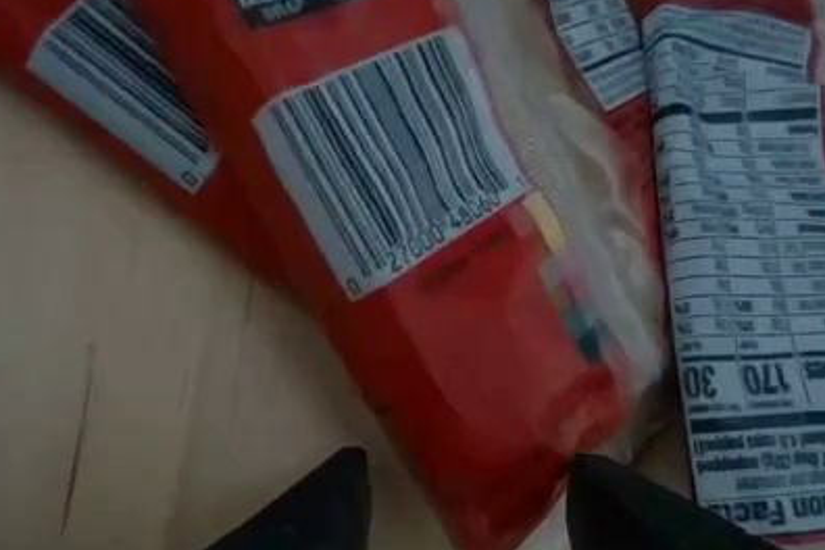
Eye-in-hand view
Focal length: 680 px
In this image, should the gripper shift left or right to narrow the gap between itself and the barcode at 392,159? left
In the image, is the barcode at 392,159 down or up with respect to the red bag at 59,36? down
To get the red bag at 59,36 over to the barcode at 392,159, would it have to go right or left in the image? right
